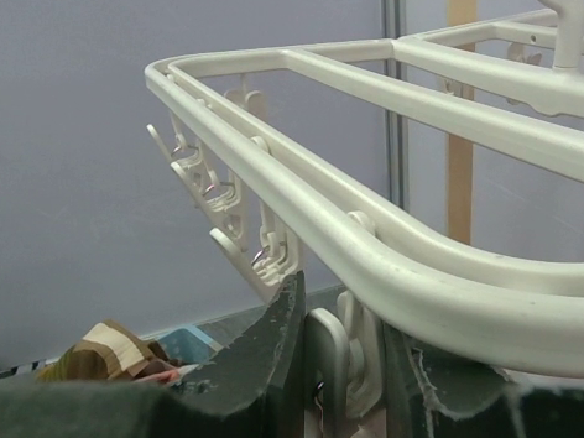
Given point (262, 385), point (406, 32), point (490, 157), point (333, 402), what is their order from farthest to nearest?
point (406, 32)
point (490, 157)
point (333, 402)
point (262, 385)

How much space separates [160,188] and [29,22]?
11.09 inches

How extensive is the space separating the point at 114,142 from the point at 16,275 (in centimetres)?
25.9

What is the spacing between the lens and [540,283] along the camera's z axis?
3.50 inches

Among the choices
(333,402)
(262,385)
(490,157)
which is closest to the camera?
(262,385)

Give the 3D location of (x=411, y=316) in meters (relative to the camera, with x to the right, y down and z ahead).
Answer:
(0.020, 0.017, 0.089)

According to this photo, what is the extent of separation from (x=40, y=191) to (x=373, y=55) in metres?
0.632

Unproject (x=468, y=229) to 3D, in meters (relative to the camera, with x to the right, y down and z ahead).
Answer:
(0.174, 0.010, 0.509)

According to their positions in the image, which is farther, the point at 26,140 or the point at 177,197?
the point at 177,197

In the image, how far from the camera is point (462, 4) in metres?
0.427

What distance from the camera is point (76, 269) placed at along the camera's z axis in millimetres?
892

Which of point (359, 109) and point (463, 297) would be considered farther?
point (359, 109)

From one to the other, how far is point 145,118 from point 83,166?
116mm

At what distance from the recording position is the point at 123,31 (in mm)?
771

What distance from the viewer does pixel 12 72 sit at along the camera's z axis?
76.0 cm

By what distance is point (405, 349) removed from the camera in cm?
8.9

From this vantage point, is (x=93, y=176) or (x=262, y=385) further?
(x=93, y=176)

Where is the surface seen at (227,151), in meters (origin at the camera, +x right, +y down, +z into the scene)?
(-0.021, -0.023, 0.187)

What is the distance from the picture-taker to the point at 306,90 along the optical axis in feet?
2.857

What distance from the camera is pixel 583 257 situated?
56.3cm

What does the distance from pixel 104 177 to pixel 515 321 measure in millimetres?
833

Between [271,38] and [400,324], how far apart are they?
2.590 feet

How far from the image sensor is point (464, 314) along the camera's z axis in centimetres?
8.2
